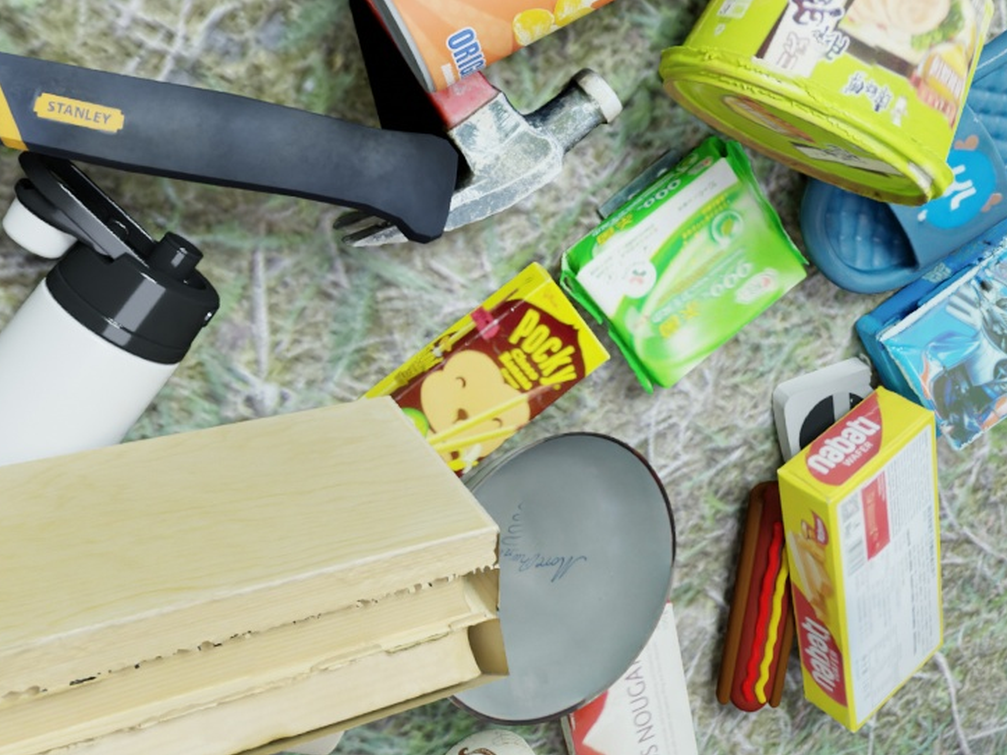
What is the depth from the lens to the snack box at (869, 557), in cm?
75.3
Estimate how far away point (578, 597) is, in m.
0.634
